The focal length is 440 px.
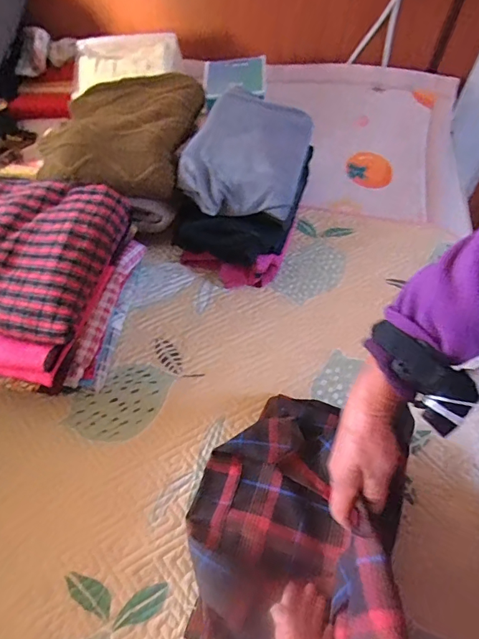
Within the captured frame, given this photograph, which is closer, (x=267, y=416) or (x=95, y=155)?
(x=267, y=416)

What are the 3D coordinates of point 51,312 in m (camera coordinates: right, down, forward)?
(-0.224, -0.008, 0.525)

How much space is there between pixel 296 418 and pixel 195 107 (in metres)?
0.549

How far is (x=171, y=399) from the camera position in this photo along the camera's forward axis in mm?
624

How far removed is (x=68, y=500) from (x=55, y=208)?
38.6cm

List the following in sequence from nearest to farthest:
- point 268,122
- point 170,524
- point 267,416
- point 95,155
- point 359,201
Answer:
point 170,524 → point 267,416 → point 95,155 → point 268,122 → point 359,201

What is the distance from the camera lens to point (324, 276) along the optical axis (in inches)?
30.36

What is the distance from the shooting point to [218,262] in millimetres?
740

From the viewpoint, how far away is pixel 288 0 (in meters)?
1.045

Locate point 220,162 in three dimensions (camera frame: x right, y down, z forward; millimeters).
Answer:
(-29, -243, 689)

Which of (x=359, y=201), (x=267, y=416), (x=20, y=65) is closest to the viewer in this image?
(x=267, y=416)

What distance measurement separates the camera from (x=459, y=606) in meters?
0.472

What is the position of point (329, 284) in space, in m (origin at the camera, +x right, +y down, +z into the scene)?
(0.157, -0.061, 0.762)

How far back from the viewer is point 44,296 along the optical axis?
0.532m

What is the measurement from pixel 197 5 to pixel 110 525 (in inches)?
46.14

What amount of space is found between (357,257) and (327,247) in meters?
0.059

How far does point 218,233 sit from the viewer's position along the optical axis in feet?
2.295

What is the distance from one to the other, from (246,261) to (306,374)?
0.203m

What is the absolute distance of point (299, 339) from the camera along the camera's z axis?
69.1cm

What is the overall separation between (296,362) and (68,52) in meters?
1.002

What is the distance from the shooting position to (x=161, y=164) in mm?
680

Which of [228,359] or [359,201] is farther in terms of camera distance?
[359,201]

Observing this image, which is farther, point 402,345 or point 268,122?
point 268,122
